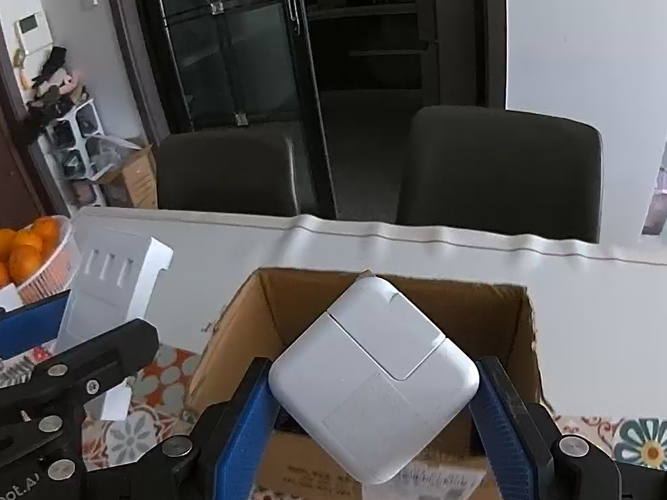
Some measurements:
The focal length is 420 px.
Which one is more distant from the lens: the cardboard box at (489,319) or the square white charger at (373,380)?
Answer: the cardboard box
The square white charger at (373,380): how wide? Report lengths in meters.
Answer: 0.043 meters
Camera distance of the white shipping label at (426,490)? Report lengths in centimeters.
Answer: 25.3 centimeters
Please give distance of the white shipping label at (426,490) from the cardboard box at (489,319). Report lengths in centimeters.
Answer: 15.2 centimeters
